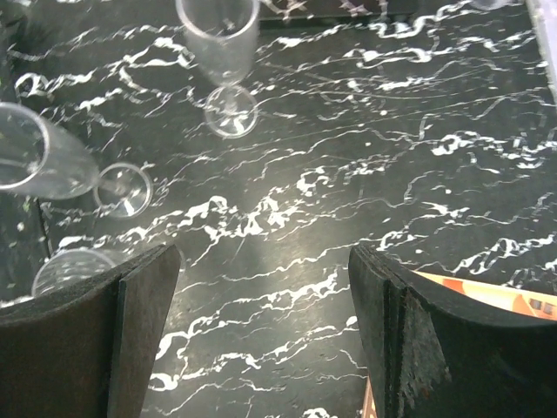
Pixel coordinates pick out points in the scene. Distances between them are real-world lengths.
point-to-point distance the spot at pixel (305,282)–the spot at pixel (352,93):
25.5 centimetres.
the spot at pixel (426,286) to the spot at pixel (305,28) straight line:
44.5 centimetres.
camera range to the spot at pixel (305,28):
45.2 centimetres.
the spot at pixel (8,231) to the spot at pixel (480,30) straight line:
67.1 centimetres.
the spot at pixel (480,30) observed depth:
47.8 centimetres.
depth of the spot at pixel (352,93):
45.3 centimetres.
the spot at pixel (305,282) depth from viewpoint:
43.0 centimetres.
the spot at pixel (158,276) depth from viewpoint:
12.9 centimetres.
